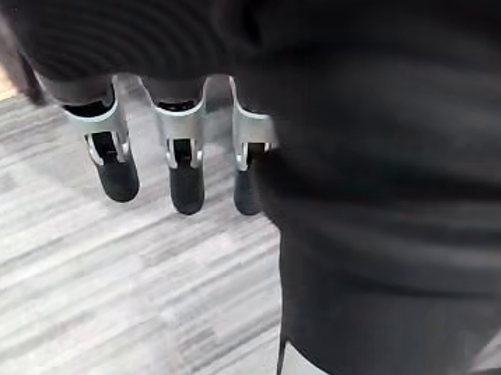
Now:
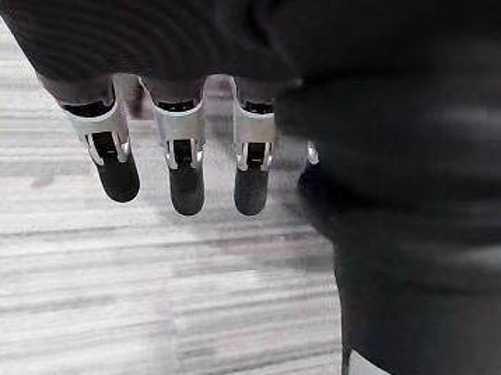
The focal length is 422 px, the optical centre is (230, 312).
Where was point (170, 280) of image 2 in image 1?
[141, 274]
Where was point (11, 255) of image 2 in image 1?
out of view
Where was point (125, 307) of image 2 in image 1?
[105, 318]
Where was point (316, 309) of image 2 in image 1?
hidden
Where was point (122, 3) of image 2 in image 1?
on the gripper
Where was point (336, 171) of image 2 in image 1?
on the gripper
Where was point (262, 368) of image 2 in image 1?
[266, 331]
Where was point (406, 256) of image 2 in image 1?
on the gripper
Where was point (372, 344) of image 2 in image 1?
on the gripper
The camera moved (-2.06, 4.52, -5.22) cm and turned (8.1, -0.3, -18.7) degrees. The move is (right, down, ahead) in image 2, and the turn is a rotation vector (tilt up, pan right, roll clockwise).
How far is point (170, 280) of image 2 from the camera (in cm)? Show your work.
Match in image 1: (141, 274)
Lens distortion: small
With the camera's turn undone = (141, 274) rotated by (-8.1, 0.3, 18.7) degrees = (151, 307)
Disparity in y = 307 − 280 = 27 px
Pixels from centre = 307 − 312 = -5 px
Depth = (focal length × move down − pixels from centre × move ahead) / disparity = (422 × 4.52 − (-5) × (-5.22)) / 27 = (1907.44 − 26.1) / 27 = 1881.34 / 27 = 69.7 cm
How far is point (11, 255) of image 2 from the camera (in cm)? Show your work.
Match in image 1: out of view, so can't triangulate
Depth ≈ 65.0 cm
